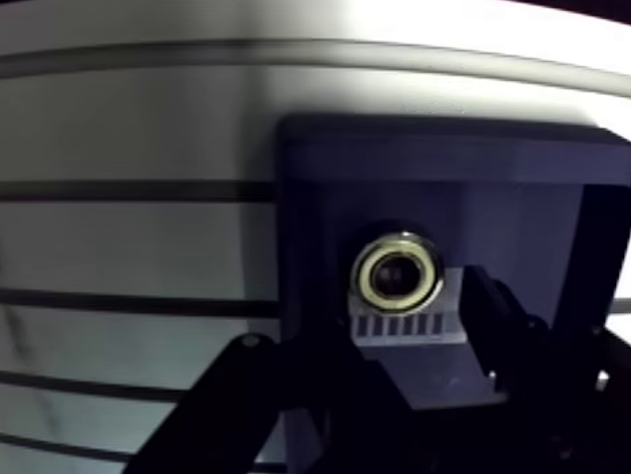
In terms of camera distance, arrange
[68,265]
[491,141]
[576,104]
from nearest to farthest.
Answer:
[491,141], [576,104], [68,265]

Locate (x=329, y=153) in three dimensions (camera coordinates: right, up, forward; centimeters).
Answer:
(0.4, 2.4, 14.7)

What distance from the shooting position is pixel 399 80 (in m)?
0.169

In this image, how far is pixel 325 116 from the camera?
0.167 meters

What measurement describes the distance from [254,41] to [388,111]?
2.04 inches

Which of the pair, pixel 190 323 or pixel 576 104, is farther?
pixel 190 323

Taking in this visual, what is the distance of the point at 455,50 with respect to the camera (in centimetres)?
16.7

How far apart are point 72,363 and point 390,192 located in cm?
16.3

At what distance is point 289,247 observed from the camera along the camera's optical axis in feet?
0.519

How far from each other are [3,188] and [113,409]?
0.118 meters

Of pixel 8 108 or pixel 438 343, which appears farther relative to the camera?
pixel 438 343

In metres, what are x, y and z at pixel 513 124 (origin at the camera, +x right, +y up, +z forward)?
(0.069, 0.039, 0.169)

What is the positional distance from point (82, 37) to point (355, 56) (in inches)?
3.77

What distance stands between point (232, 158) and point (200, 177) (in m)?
0.014

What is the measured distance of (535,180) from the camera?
153 mm

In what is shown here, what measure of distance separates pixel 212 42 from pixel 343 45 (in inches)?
1.76

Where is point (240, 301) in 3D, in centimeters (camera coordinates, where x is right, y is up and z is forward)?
(-3.0, -2.6, 20.8)

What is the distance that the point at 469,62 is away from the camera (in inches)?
6.72

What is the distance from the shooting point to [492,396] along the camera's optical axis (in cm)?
22.4

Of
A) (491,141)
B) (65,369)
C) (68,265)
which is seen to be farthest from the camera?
(65,369)

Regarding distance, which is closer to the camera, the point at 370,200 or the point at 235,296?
the point at 370,200

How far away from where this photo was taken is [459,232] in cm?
18.6

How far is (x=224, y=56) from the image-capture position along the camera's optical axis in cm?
16.9
